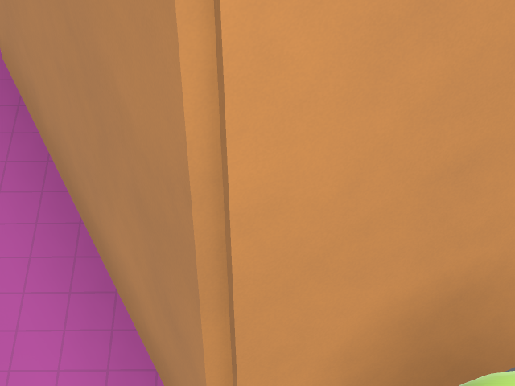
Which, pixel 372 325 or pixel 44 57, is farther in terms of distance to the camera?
pixel 44 57

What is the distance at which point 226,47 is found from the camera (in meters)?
0.237

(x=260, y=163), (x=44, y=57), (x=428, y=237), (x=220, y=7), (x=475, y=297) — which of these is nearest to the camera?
(x=220, y=7)

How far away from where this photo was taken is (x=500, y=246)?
1.132 feet

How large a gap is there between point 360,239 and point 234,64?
3.38 inches

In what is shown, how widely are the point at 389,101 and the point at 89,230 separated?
209mm

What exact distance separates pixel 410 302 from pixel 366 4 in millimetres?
126

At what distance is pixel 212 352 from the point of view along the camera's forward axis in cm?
32.0

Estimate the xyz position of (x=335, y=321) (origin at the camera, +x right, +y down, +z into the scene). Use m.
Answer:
(0.024, 0.039, 0.332)

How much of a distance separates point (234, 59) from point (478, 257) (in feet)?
0.448

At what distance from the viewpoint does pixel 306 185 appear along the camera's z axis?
281 millimetres

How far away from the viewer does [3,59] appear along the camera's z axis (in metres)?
0.533

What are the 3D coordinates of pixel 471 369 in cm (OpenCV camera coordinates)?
(7.7, 6.4, 39.4)

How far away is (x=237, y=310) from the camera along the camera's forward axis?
30.5 cm

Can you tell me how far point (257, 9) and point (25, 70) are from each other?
0.261 metres

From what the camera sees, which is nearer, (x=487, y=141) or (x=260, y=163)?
(x=260, y=163)

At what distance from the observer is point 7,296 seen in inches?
17.25

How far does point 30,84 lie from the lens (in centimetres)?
47.1

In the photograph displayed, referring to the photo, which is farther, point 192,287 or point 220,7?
point 192,287

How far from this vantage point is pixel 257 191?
0.274 m

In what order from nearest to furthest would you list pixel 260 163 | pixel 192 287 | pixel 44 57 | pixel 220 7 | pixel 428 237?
pixel 220 7, pixel 260 163, pixel 192 287, pixel 428 237, pixel 44 57

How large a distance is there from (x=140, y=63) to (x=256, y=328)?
8.8 cm

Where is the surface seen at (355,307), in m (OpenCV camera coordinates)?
(0.030, 0.035, 0.331)
